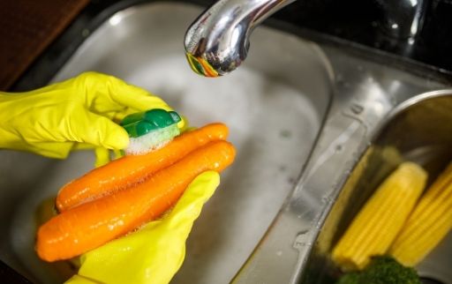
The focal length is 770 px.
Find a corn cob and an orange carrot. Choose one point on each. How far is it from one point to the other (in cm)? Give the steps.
Corn cob: pixel (380, 218), depth ≈ 76.3 cm
Orange carrot: pixel (126, 206), depth ≈ 67.9 cm
Offset across the image ≈ 24.3 cm
Depth offset = 76.3 - 67.9 = 8.4 cm
Distance = √(offset across the image² + depth offset²) = √(24.3² + 8.4²) = 25.7 cm
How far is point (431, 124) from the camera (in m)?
0.797
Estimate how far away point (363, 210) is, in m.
0.774
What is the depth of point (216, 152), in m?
0.709
